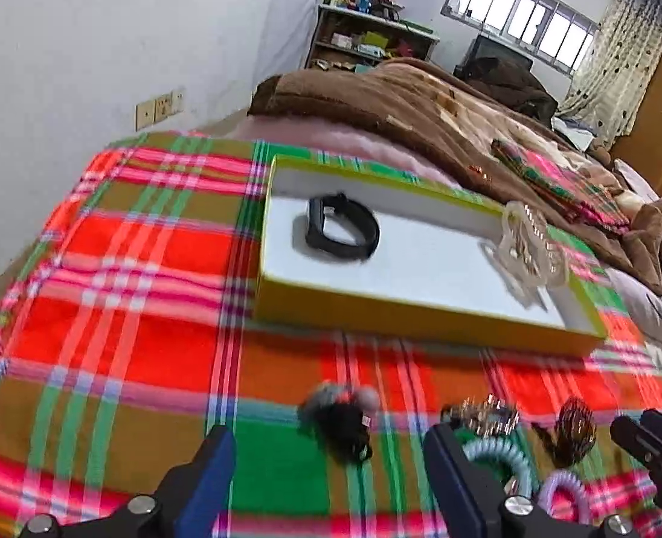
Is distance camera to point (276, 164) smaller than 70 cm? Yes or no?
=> yes
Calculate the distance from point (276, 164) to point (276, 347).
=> approximately 16.1 cm
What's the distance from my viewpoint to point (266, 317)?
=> approximately 19.8 cm
